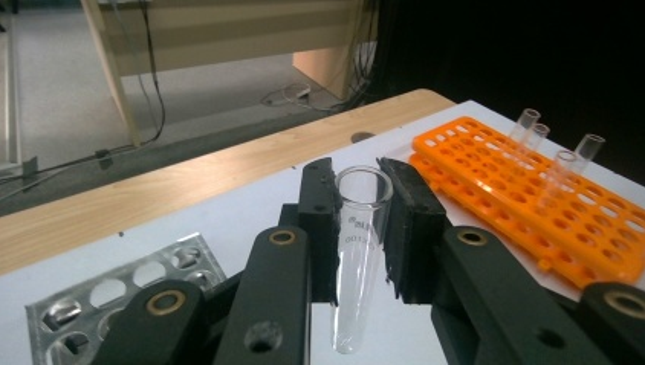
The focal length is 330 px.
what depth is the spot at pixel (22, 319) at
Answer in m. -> approx. 0.25 m
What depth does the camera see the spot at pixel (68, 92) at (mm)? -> approx. 1820 mm
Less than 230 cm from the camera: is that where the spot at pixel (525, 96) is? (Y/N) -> Y
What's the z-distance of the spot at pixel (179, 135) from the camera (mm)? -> approx. 1590 mm
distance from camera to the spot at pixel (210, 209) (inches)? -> approx. 14 in
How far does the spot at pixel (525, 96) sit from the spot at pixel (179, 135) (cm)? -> approx. 145 cm
